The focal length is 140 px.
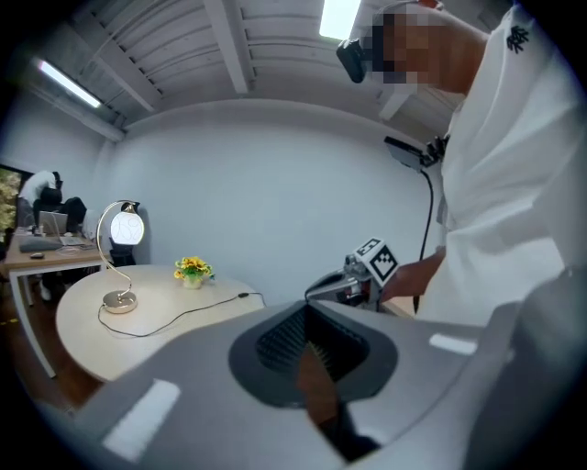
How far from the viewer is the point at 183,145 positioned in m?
1.213

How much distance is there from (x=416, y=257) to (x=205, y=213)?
2.286m

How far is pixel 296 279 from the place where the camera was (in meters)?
1.222

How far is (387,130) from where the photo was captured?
1.215 m

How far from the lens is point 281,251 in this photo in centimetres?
122.1

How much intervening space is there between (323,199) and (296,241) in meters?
0.452

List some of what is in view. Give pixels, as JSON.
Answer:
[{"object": "lamp", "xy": [125, 227]}]

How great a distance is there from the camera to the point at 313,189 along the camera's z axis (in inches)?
48.05

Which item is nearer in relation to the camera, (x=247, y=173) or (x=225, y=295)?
(x=225, y=295)

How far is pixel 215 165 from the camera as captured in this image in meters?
1.211

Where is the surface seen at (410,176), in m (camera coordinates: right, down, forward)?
(1.302, -0.633, 1.229)

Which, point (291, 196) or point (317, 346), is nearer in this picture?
point (317, 346)

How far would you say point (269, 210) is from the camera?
121.7 centimetres

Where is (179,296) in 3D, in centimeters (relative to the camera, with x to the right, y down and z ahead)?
(-55.3, 30.4, 51.6)

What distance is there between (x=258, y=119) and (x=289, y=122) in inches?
13.35

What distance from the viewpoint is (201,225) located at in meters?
1.216

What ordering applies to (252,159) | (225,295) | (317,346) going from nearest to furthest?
(317,346) < (225,295) < (252,159)

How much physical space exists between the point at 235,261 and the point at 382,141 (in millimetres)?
1980
